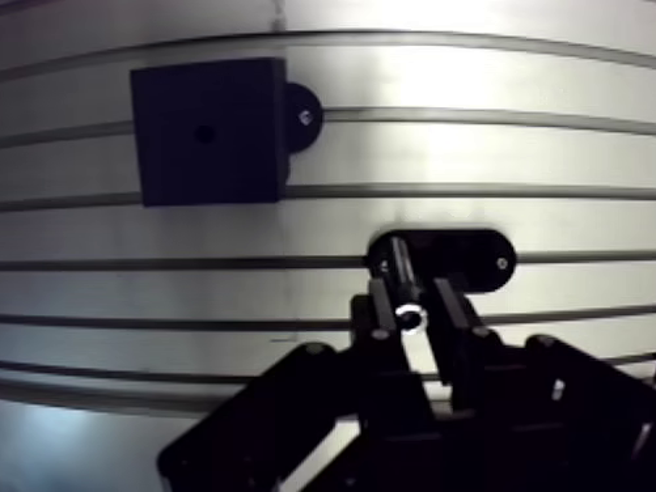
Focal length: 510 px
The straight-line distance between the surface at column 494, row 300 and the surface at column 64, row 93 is 34.1 centimetres.
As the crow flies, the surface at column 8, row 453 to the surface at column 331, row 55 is 48.3 centimetres.
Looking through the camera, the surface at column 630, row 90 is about 29.7 centimetres away.
